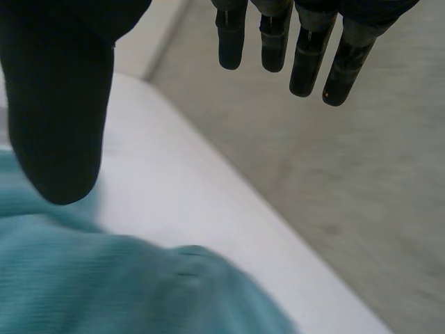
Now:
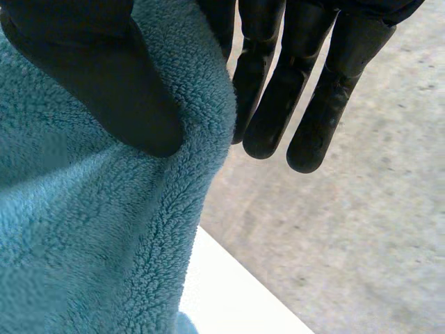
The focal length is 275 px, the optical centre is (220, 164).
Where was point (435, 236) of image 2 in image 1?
out of view
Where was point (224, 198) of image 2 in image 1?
[260, 144]
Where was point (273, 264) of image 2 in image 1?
[304, 210]
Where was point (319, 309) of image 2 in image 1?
[346, 257]
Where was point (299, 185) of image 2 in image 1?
[340, 133]
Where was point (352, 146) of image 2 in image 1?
[406, 93]
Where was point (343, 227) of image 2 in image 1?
[382, 180]
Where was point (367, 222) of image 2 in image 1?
[410, 175]
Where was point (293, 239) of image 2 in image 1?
[327, 187]
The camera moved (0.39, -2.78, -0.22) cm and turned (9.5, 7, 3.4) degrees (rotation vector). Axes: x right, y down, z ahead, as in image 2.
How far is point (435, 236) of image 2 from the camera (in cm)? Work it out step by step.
Same point in image 1: out of view, so can't triangulate
Estimated depth ≈ 52.9 cm
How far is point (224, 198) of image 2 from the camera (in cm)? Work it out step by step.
Same point in image 1: (260, 144)
Lens distortion: small
Without the rotation = (260, 144) rotated by (-9.5, -7, -3.4) degrees = (226, 188)
Disparity in y = 188 − 198 = -10 px
Pixels from centre = 188 − 164 = 24 px
Depth = (focal length × move down − pixels from centre × move ahead) ÷ disparity = (275 × (-2.78) − 24 × (-0.22)) ÷ (-10) = (-764.5 − (-5.28)) ÷ (-10) = -759.22 ÷ (-10) = 75.9 cm
